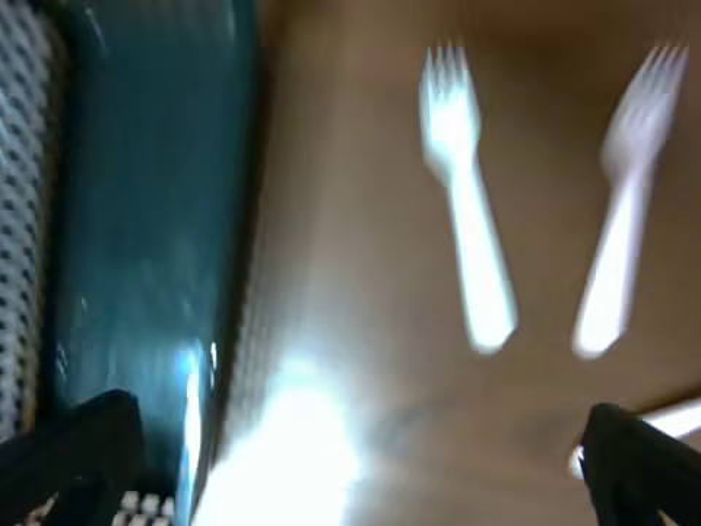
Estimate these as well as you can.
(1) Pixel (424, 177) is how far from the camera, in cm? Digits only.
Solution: 26.7
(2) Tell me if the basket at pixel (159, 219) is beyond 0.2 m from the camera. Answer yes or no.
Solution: yes
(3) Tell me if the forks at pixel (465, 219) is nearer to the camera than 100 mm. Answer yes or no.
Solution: no
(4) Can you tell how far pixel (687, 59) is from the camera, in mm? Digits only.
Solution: 253
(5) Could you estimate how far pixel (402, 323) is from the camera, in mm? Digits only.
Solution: 279
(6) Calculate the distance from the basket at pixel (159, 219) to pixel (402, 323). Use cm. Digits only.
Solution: 15.2
